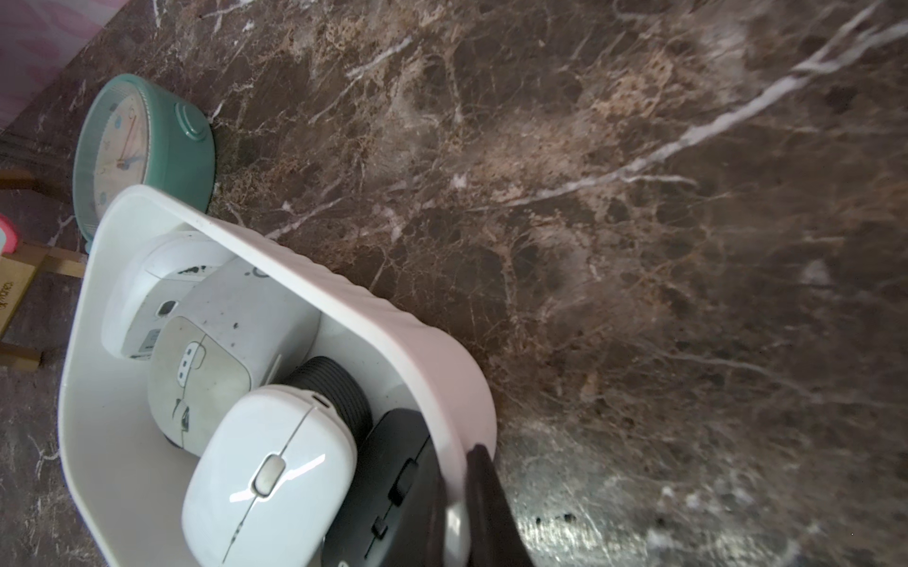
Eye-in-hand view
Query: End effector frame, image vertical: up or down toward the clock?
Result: up
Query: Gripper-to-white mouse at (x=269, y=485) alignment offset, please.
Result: left 0.07 metres and down 0.03 metres
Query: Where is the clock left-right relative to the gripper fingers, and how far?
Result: left 0.21 metres
